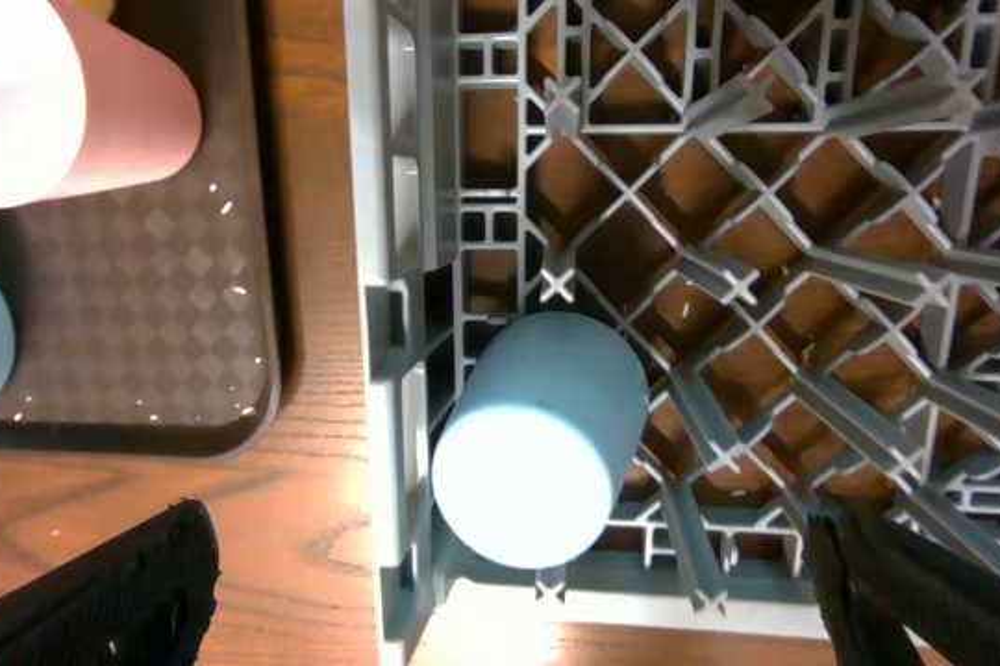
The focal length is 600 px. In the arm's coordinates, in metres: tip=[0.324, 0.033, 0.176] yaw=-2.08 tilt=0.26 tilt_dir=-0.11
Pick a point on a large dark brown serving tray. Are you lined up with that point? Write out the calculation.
Large dark brown serving tray: pixel (128, 267)
Where the gripper would land: (533, 380)
Offset right in the image ≈ -0.204 m
Offset up in the image ≈ 0.026 m
Image right, in the arm's axes = (cos(yaw), sin(yaw)) = (cos(-2.08), sin(-2.08)) = (-0.487, -0.873)
Image up, in the arm's axes = (-sin(yaw), cos(yaw)) = (0.873, -0.487)
Move = offset right * image right + offset up * image up = -0.204 * (-0.487, -0.873) + 0.026 * (0.873, -0.487) = (0.122, 0.165) m
New position = tip + move = (0.324, 0.033) + (0.122, 0.165) = (0.446, 0.198) m
Length of the move = sqrt(0.122^2 + 0.165^2) = 0.205 m
Lined up (within 0.02 m)? 0.205 >= 0.02, so no
